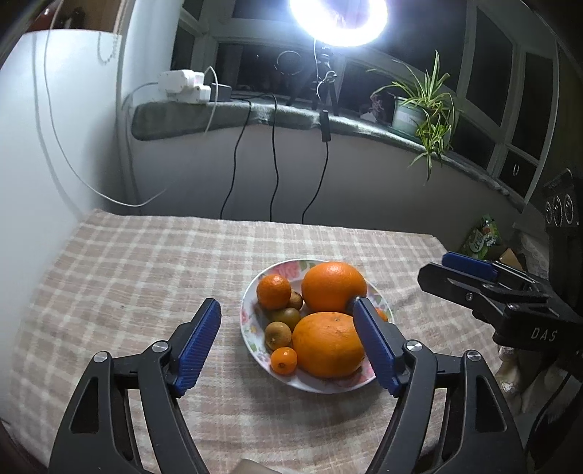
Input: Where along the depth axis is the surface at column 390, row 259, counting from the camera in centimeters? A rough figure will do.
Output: 39 cm
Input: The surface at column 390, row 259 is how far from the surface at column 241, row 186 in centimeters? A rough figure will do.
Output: 36 cm
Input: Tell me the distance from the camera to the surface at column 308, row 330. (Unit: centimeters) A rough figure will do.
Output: 19 cm
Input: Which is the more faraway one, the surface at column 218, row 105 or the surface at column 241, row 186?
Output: the surface at column 241, row 186
